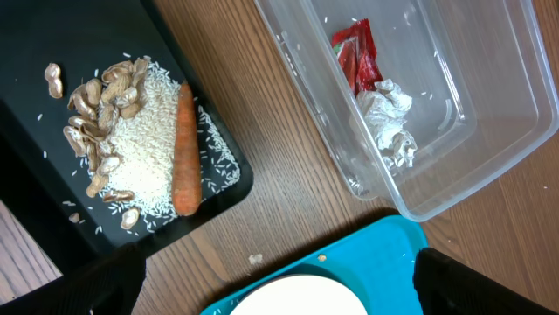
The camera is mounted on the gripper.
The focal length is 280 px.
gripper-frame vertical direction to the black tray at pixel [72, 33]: up
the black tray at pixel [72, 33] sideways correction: 188 mm to the left
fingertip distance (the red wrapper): 260 mm
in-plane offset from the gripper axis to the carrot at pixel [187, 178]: 87 mm to the left, 61 mm down
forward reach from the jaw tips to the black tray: 206 mm
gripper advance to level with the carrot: 159 mm
